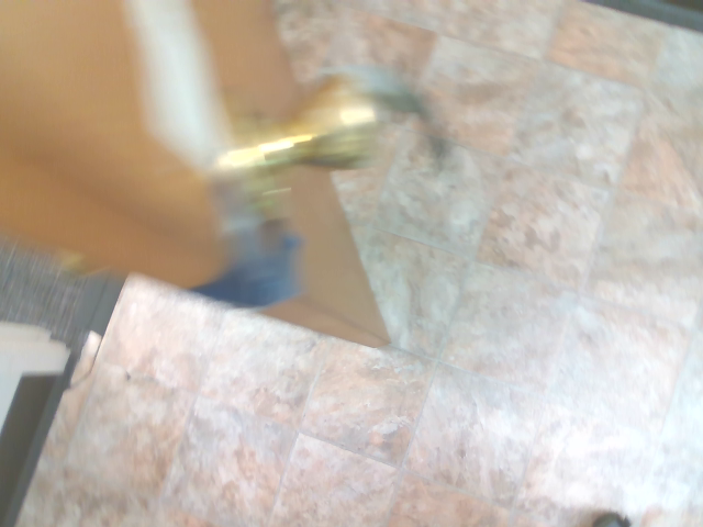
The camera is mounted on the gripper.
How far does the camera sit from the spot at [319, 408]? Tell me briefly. The spot at [319, 408] appears at a camera distance of 44.6 inches.
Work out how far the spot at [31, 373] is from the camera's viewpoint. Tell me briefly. Measured from the camera, the spot at [31, 373] is 43.3 inches away.
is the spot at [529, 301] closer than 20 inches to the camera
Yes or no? No
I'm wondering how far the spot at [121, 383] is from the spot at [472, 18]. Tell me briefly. The spot at [472, 18] and the spot at [121, 383] are 36.2 inches apart.
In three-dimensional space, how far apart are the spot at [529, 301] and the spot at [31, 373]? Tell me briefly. Taking depth into account, the spot at [529, 301] and the spot at [31, 373] are 32.8 inches apart.
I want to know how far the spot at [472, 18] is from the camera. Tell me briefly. The distance from the camera to the spot at [472, 18] is 49.3 inches.
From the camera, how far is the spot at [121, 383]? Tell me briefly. The distance between the lens and the spot at [121, 383] is 46.0 inches.
